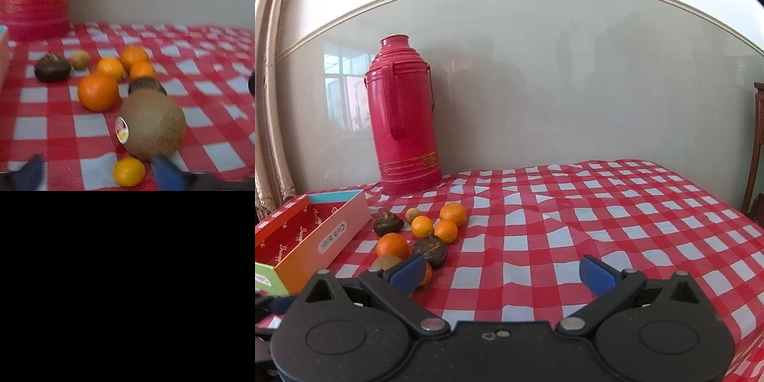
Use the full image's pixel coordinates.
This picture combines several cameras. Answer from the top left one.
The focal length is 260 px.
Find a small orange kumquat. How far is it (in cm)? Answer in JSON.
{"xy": [129, 171], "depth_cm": 17.3}
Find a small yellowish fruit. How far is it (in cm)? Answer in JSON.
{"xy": [81, 59], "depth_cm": 34.1}
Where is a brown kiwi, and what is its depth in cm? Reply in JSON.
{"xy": [151, 126], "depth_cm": 18.6}
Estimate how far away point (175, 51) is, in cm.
42.7
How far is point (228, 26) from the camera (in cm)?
66.7
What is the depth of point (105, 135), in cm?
22.9
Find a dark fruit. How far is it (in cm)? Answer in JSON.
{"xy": [52, 67], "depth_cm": 30.7}
